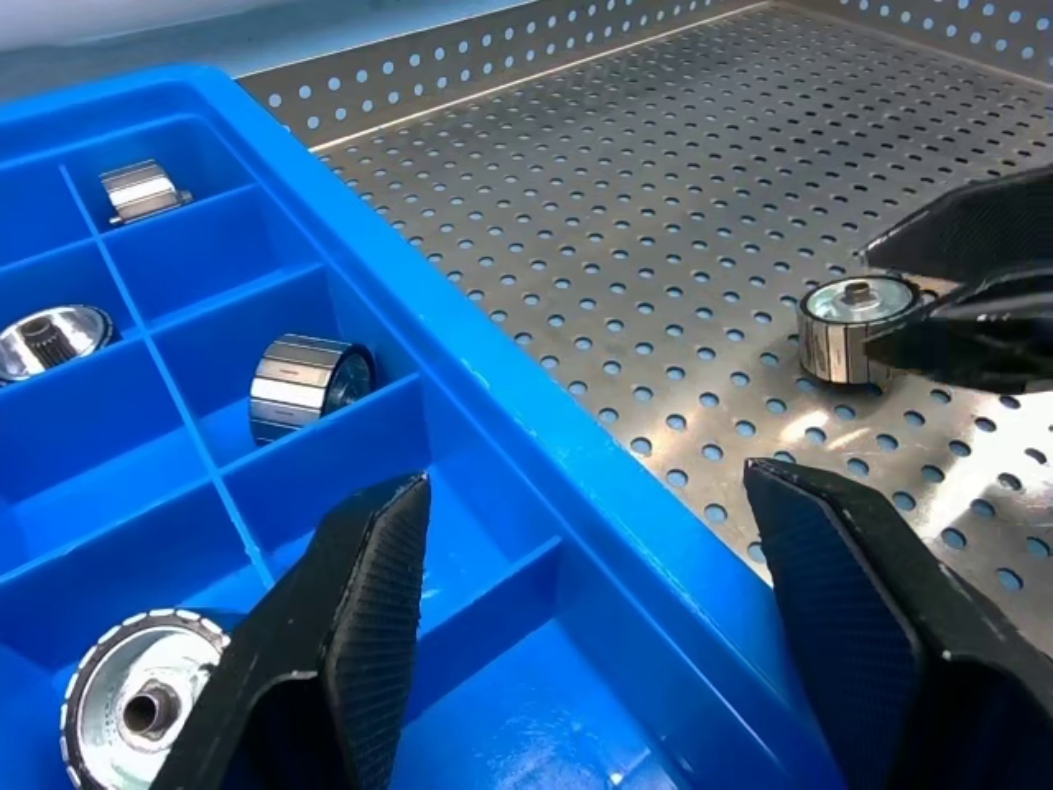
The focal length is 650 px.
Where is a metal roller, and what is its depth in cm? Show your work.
Location: (308, 377)
Opposite edges: (250, 401), (363, 347)
Size in pixels = sqrt((363 - 250)^2 + (401 - 347)^2) = 125 px
Real size ≈ 3.2 cm
Depth = focal length * real size / size in pixels = 650 * 3.2 / 125 = 16.6 cm
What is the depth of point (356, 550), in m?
0.076
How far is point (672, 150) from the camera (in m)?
0.345
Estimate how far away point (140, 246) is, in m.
0.204
